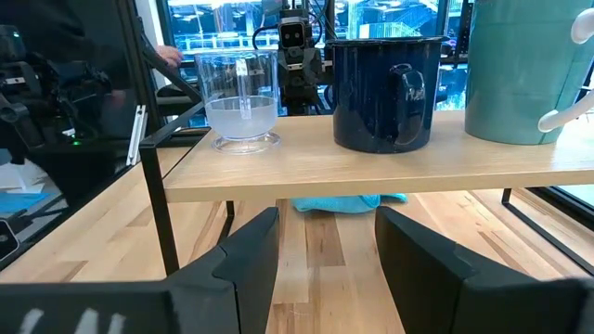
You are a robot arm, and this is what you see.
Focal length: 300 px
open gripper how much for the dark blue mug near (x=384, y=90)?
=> 8.2 centimetres
